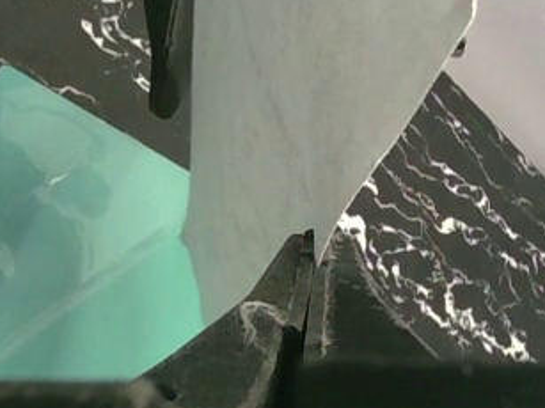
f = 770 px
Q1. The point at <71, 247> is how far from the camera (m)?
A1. The camera is 0.505 m from the point at <71, 247>.

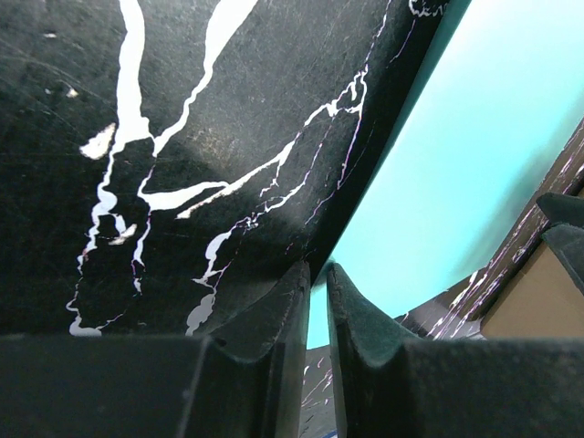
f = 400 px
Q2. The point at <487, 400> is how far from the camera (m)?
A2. The camera is 0.029 m from the point at <487, 400>.

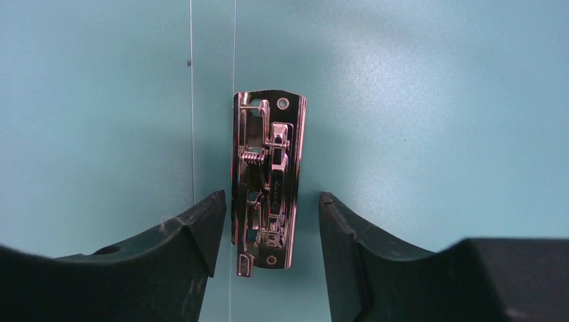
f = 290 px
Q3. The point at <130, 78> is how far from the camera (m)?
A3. The camera is 0.142 m from the point at <130, 78>.

